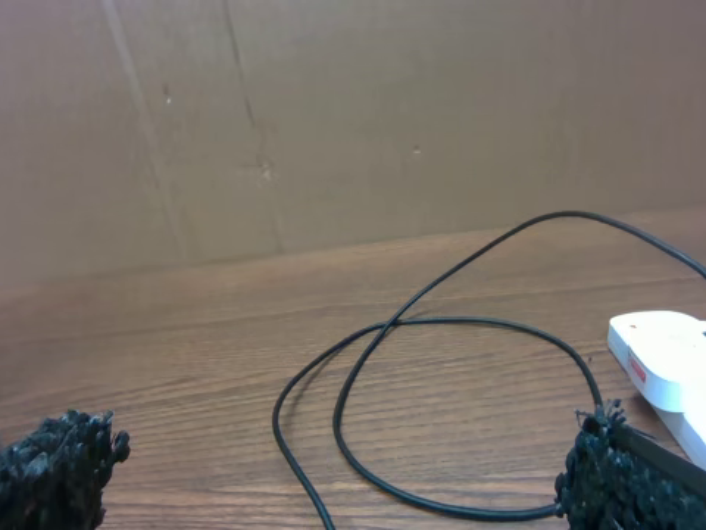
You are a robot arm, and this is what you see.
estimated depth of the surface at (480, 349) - 40.2 cm.
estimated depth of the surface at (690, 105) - 54.1 cm.
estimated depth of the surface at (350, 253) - 61.8 cm.
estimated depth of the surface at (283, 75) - 56.1 cm.
